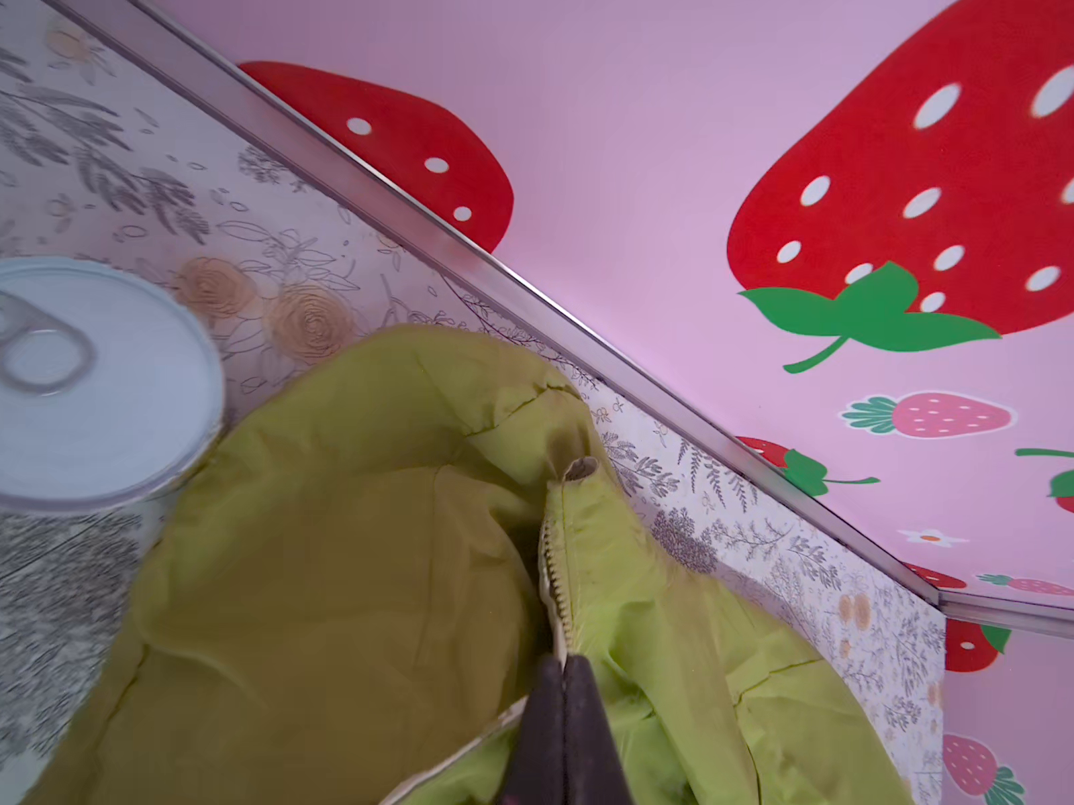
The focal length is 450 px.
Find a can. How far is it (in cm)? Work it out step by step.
Location: (80, 367)
Opposite edges: (82, 261), (82, 512)
Span in the image = 512 − 261 = 251 px
Actual span ≈ 7.4 cm
Distance = focal length × actual span / span in the image = 450 × 7.4 / 251 = 13.3 cm
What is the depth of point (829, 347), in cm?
29.7
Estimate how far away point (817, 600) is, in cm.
47.1
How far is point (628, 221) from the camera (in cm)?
25.6
